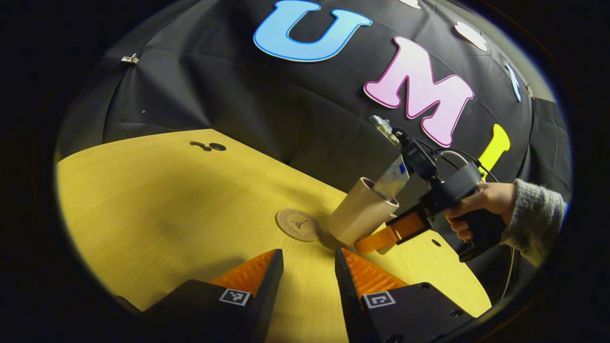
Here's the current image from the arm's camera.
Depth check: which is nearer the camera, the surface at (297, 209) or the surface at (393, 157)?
The surface at (297, 209) is closest.
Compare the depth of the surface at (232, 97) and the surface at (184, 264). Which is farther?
Looks like the surface at (232, 97).
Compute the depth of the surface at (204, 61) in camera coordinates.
Looks like 39.4 cm.
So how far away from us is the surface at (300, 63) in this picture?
Maybe 39.5 cm.
